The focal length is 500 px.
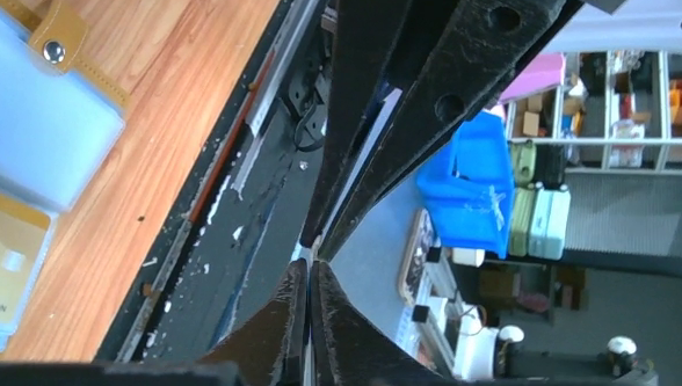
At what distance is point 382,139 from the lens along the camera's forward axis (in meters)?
0.17

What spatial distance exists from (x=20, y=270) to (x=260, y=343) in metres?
0.20

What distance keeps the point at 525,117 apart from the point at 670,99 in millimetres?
1125

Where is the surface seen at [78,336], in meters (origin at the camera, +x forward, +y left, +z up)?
(0.264, 0.145, -0.079)

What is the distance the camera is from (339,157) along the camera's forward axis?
17.3 centimetres

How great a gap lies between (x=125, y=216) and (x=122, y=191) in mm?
15

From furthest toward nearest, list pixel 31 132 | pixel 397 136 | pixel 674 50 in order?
1. pixel 674 50
2. pixel 31 132
3. pixel 397 136

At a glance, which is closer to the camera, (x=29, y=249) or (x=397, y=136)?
(x=397, y=136)

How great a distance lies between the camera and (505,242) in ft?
2.88

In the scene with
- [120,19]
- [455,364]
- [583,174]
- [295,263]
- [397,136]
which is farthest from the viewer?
[583,174]

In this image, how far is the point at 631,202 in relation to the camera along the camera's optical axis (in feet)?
13.99

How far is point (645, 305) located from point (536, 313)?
32.95 inches

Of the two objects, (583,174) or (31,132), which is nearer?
(31,132)

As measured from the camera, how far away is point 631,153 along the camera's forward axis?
4250 mm

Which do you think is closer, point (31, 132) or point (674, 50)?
point (31, 132)

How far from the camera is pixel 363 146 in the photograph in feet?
0.58

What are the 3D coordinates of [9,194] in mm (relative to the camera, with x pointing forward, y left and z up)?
(219, 151, 0)

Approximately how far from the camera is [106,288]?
0.28m

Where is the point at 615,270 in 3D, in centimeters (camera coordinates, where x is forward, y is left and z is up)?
(417.5, -223.0, -63.6)

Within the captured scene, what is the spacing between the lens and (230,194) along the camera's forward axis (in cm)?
38.2

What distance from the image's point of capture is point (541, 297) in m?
4.53

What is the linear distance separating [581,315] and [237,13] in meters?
4.53

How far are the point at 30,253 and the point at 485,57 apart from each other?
0.709ft
